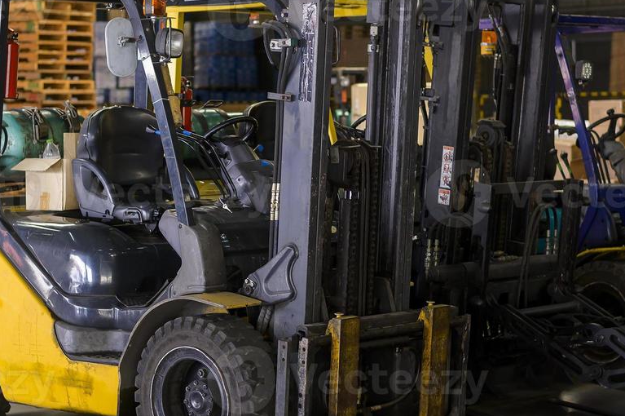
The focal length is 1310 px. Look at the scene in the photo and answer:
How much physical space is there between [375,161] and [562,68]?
7.92ft

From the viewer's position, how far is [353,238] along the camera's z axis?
529cm

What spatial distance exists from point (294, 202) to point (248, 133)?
0.85 meters

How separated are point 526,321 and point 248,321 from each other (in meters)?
1.48

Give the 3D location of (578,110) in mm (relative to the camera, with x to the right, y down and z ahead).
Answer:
(1494, -547, 7412)

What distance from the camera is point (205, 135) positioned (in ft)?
19.0

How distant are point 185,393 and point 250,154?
3.76 feet

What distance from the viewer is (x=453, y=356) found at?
18.4 ft

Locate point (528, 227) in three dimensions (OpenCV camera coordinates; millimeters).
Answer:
(1045, 97, 6374)

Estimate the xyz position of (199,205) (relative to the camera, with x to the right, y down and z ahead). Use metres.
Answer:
(-0.48, -0.01, 5.58)

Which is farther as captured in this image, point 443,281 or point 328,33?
point 443,281

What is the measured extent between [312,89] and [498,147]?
1.66m

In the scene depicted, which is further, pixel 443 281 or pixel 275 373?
pixel 443 281

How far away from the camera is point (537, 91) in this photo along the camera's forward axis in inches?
256

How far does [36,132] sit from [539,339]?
3.13 metres

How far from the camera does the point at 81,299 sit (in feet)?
18.5

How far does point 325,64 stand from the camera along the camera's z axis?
502cm

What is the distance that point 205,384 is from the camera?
5.17 metres

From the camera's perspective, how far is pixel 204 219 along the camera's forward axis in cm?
541

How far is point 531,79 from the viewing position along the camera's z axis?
6.54 meters
